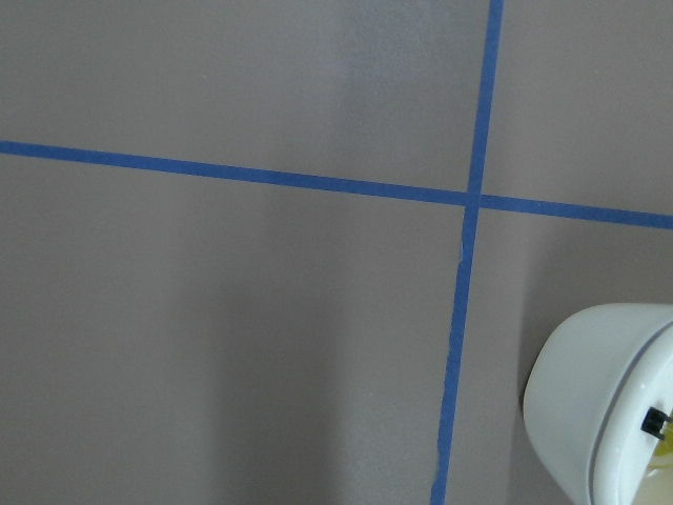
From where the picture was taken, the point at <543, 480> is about 34.7 cm away.
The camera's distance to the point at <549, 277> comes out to 35.2 cm.
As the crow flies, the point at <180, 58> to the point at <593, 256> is 34.2 cm.
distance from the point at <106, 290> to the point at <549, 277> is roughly 33.0 cm
